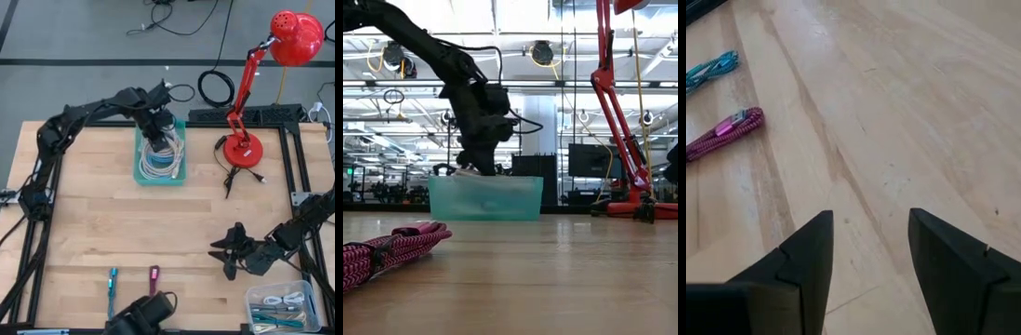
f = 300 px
(1) What is the distance between the camera and point <762, 197>? Report lengths in cm.
Solution: 21.3
(2) Which is the more faraway one, point <810, 244> or point <985, 154>?
Solution: point <985, 154>
(3) Quick one: depth of point <906, 251>? Report lengths in cm.
Solution: 15.6
(4) Work out how far point <814, 200> is from the camera's viewpoint. Report lengths in cm.
Solution: 19.6
